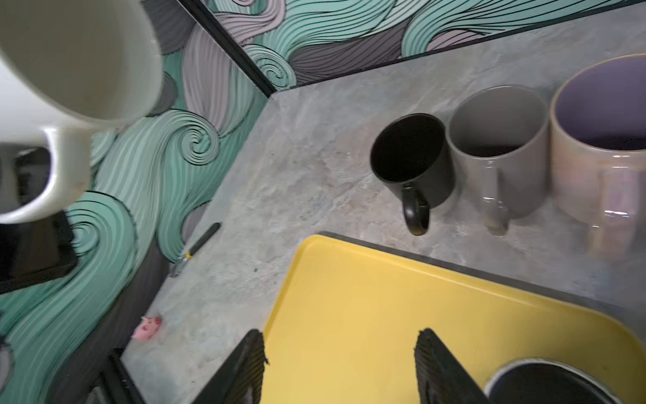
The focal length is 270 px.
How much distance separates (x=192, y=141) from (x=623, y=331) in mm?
811

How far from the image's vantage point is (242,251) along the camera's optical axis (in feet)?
1.79

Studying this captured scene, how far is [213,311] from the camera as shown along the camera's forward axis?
0.51m

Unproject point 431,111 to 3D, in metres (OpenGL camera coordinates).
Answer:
(0.179, 0.139, -0.429)

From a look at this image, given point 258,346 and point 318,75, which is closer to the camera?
point 258,346

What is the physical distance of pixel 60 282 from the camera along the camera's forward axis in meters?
0.57

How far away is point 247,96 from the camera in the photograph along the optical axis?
82.6 centimetres

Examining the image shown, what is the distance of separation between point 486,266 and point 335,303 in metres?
0.19

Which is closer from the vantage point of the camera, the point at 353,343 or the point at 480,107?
the point at 480,107

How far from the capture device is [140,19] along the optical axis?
0.17 m

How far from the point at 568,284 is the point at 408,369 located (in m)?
0.17

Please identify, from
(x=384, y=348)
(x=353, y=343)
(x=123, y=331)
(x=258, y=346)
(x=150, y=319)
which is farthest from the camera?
(x=123, y=331)

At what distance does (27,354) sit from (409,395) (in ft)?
2.29

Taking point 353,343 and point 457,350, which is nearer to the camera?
point 457,350

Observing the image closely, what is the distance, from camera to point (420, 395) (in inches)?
3.47

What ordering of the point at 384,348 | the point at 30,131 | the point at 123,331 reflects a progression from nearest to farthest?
the point at 30,131 < the point at 384,348 < the point at 123,331

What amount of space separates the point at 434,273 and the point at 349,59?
515 millimetres

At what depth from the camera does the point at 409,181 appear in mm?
270

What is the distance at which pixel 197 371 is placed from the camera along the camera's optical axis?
46.5 cm

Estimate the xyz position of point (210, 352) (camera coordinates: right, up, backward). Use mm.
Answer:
(-182, -229, -469)

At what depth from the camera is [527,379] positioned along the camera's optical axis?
0.16 metres

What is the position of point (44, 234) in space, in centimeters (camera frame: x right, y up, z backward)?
(-17.9, -1.9, -18.8)

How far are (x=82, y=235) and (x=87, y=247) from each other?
0.03m
